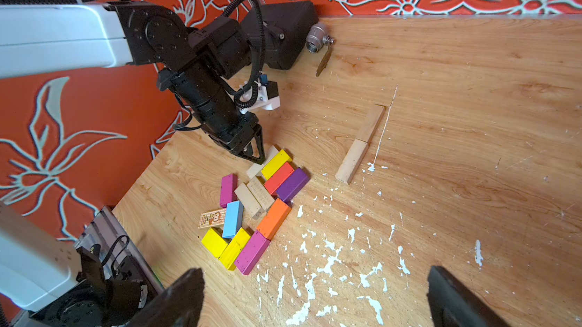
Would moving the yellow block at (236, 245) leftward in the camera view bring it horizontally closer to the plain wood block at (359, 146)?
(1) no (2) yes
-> 1
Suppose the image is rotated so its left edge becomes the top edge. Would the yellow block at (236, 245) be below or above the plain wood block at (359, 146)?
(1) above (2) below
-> 1
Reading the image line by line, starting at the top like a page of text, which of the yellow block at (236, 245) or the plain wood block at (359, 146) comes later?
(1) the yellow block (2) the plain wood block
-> 1
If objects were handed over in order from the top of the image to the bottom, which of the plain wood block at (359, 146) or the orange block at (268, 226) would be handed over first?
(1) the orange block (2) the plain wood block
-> 2
